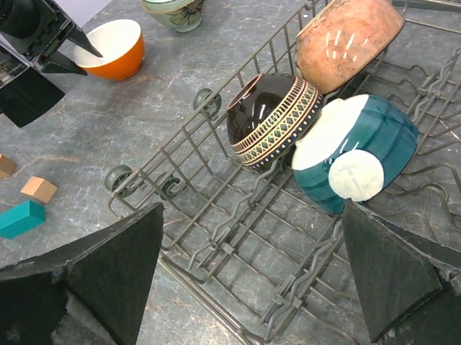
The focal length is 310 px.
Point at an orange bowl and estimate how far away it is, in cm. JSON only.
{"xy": [116, 37], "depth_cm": 49.8}
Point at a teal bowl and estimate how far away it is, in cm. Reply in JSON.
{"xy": [355, 150], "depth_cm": 23.2}
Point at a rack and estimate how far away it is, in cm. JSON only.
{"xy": [249, 236], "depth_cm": 32.9}
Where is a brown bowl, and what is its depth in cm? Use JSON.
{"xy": [347, 35], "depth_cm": 29.8}
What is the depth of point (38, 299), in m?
0.064
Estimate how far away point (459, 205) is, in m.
0.299
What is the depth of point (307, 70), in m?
0.332
